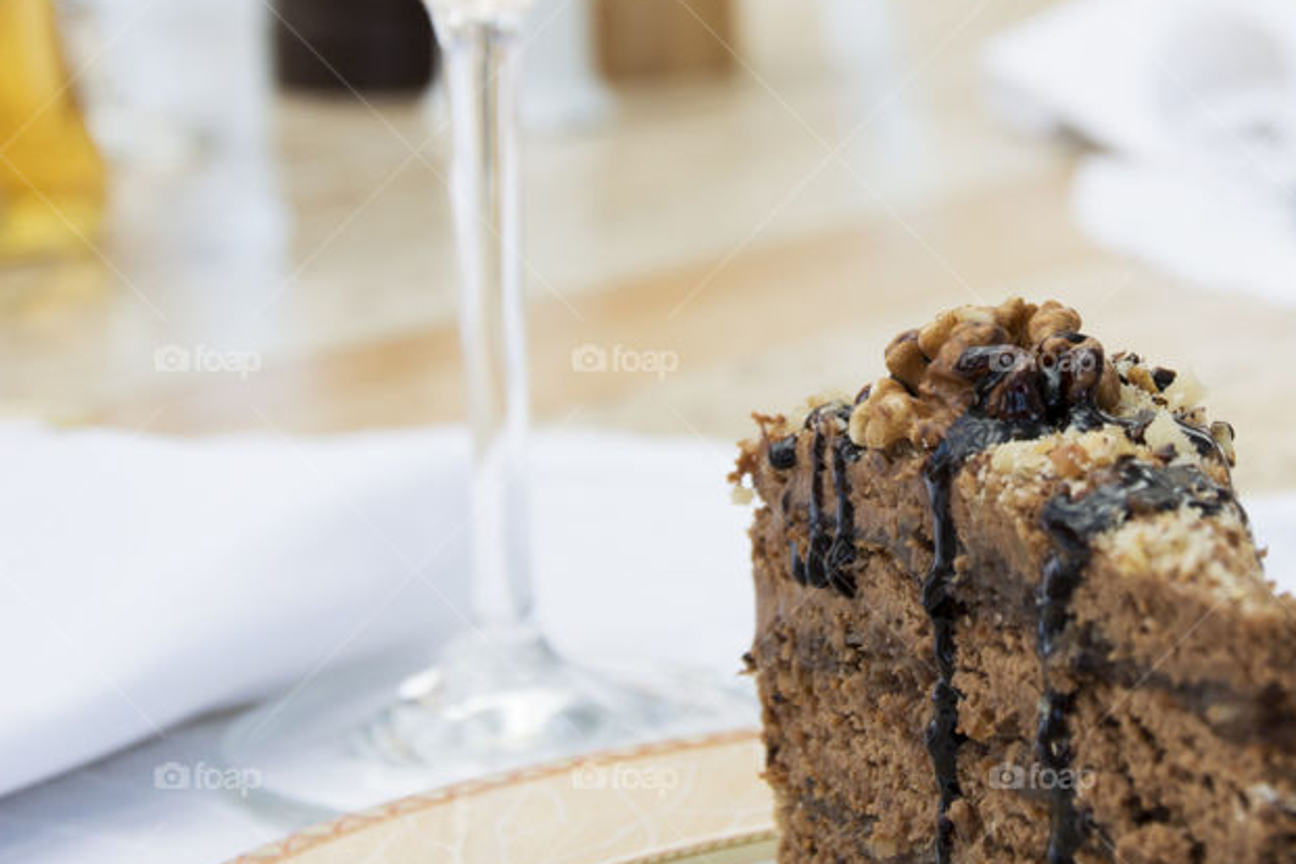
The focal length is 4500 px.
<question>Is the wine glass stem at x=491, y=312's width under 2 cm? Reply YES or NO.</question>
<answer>YES</answer>
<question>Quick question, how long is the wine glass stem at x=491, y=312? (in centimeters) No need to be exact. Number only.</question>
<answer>8</answer>
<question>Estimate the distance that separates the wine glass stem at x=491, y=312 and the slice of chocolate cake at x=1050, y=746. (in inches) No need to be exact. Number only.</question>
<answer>5</answer>
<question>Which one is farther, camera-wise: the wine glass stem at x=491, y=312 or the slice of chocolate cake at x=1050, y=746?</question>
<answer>wine glass stem</answer>
